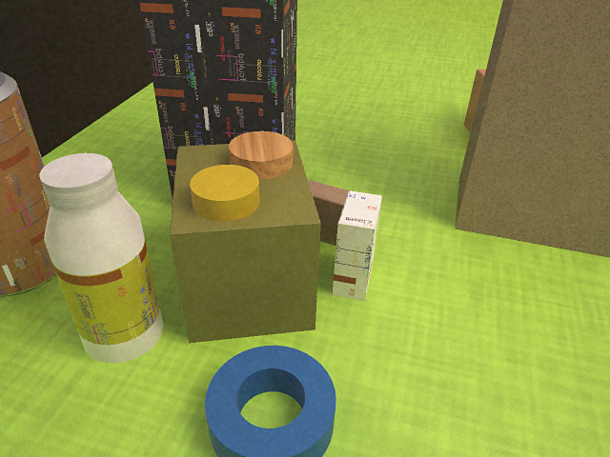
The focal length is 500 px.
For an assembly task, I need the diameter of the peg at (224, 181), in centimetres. 3
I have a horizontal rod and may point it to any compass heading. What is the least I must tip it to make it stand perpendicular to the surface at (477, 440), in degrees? 90
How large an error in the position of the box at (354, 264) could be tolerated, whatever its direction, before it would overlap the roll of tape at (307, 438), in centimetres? 6
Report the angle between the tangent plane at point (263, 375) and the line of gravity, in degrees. 0
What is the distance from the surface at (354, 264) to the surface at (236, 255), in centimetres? 8
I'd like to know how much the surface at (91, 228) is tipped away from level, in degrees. 67
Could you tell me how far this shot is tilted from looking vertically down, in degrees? 53
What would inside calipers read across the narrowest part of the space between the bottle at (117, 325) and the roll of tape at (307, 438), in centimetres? 5
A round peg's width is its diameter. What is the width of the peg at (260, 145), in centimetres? 4
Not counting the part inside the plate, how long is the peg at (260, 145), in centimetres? 1
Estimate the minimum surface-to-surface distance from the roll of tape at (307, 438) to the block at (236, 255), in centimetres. 2
